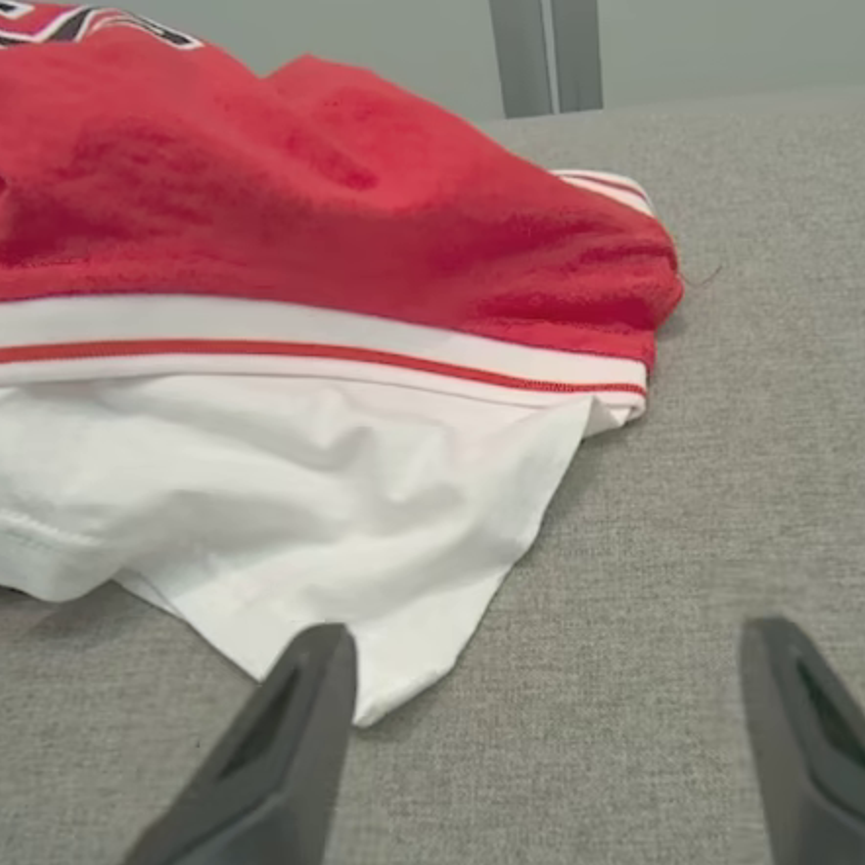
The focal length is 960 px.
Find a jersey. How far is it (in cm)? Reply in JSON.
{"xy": [143, 204], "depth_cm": 21.3}
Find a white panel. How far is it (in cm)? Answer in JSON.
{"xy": [261, 498], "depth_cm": 22.9}
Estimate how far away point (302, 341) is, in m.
0.235
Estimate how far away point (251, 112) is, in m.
0.227
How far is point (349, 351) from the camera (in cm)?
23.8
